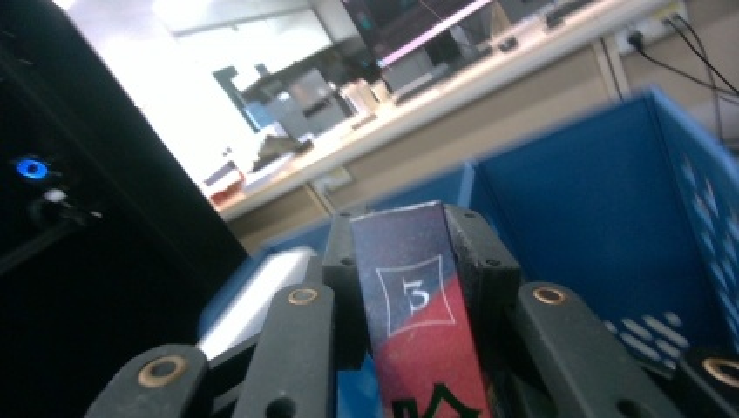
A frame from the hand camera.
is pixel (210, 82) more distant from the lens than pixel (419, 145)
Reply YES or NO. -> YES.
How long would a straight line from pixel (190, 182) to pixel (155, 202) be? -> 0.5 feet.
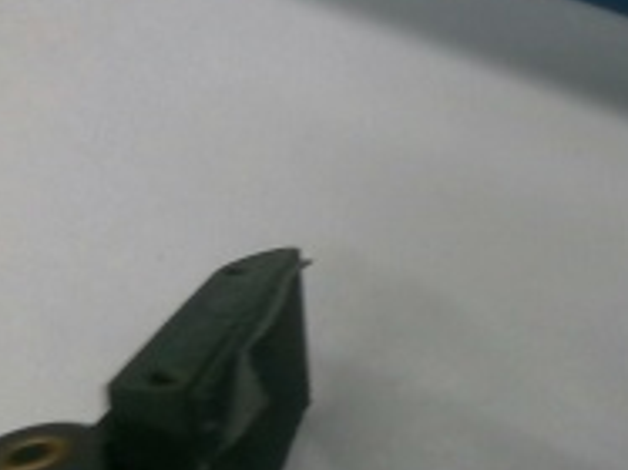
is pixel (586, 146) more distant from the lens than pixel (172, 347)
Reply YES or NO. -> YES.
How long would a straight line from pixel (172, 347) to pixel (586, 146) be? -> 0.3 feet.
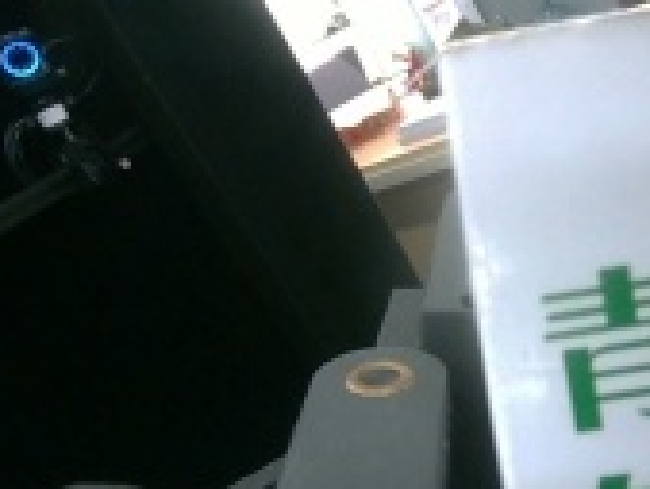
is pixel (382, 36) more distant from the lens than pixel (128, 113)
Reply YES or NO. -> YES.
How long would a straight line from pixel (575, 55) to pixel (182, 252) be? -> 5.2 feet.
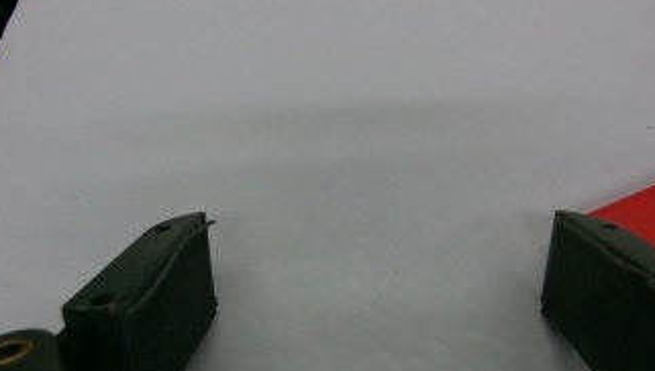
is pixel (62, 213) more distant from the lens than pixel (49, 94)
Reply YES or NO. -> NO.
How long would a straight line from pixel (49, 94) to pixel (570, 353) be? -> 0.5 feet.
